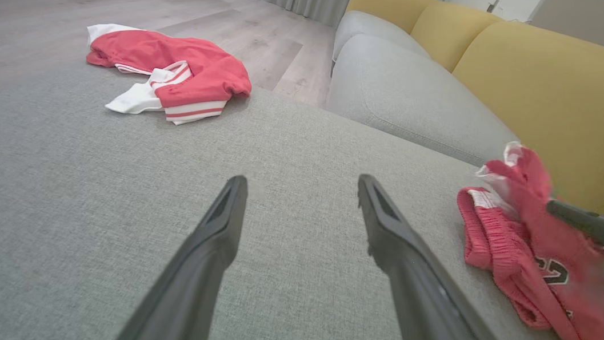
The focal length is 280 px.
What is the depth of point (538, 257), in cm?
22.7
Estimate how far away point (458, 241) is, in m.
0.276
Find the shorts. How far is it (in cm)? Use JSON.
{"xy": [535, 241], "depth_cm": 22.9}
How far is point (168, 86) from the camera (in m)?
0.298
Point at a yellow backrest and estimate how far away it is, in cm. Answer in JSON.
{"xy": [564, 86], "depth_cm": 80.7}
